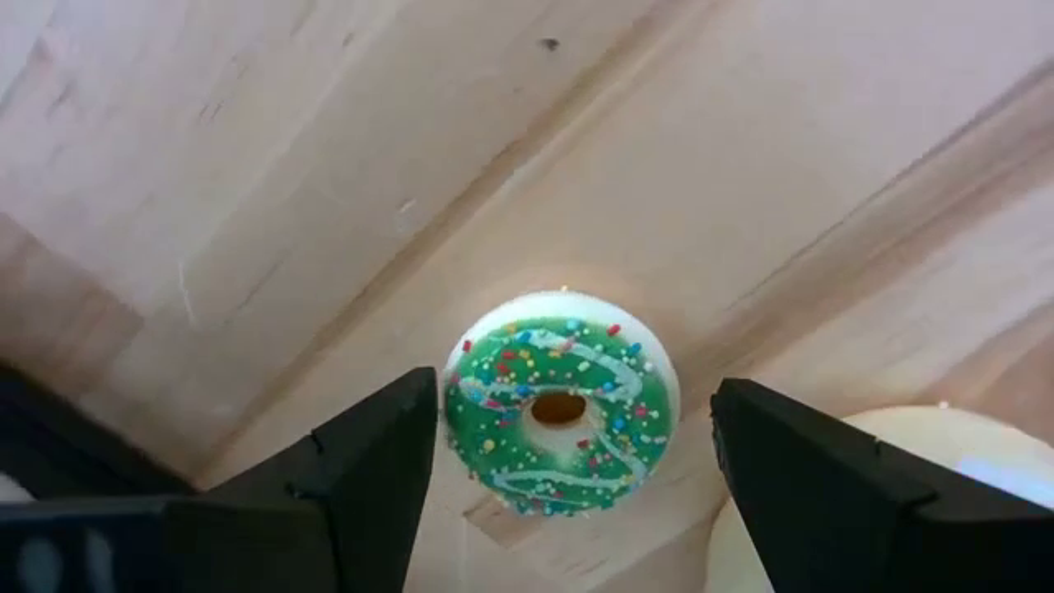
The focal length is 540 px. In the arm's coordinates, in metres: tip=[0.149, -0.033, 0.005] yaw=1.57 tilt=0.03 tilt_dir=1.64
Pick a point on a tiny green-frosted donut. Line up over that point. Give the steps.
Tiny green-frosted donut: pixel (560, 404)
Spot straight below the gripper: (580, 394)
Gap right in the image ≈ -0.003 m
Gap up in the image ≈ -0.007 m
Image right, in the arm's axes = (cos(yaw), sin(yaw)) = (cos(1.57), sin(1.57)) = (0.001, 1.000)
Image up, in the arm's axes = (-sin(yaw), cos(yaw)) = (-1.000, 0.001)
Move = gap right · image right + gap up · image up = -0.003 · (0.001, 1.000) + (-0.007) · (-1.000, 0.001) = (0.007, -0.003) m
Target = tip + move = (0.149, -0.033) + (0.007, -0.003) = (0.156, -0.036) m
Distance to move = √(0.007² + (-0.003)²) = 0.008 m
Already lined up (within 0.02 m)? 0.008 < 0.02, so yes
